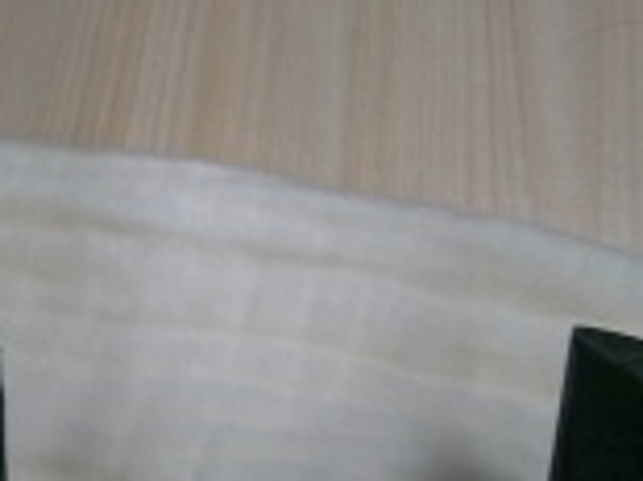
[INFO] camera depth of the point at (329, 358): 15 cm.
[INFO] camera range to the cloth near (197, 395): 14 cm.
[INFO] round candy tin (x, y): Can't see any round candy tin.
